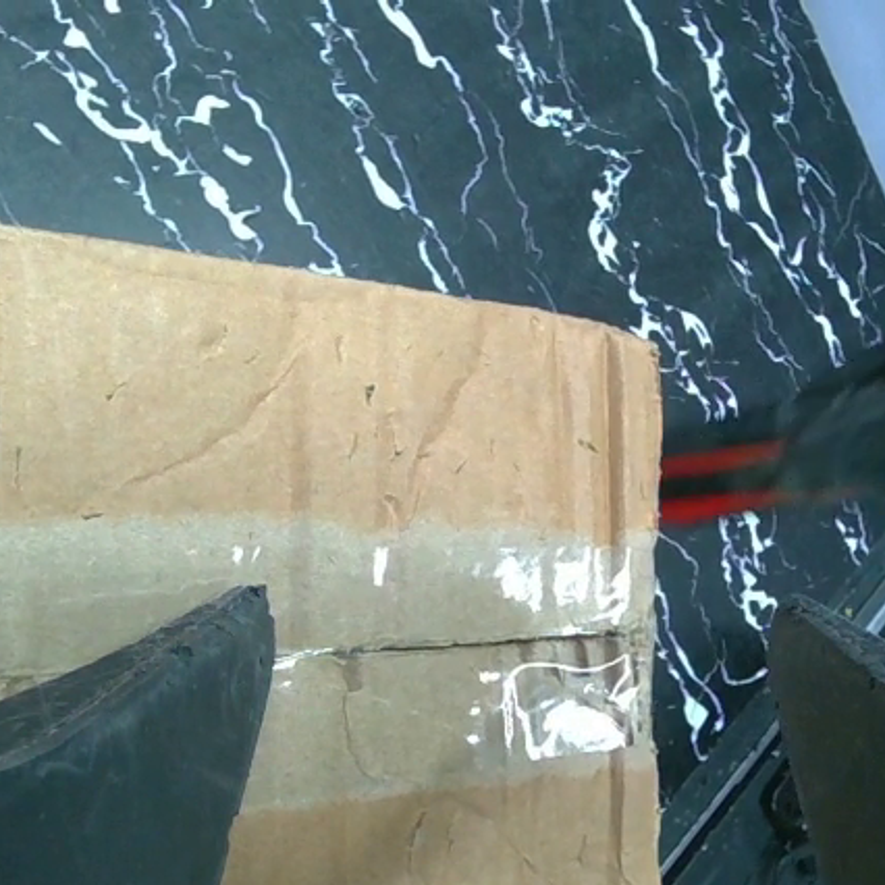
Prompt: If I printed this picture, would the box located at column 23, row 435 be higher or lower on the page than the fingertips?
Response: higher

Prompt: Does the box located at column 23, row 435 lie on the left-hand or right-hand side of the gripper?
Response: left

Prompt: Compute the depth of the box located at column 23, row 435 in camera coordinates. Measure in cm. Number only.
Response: 12.7

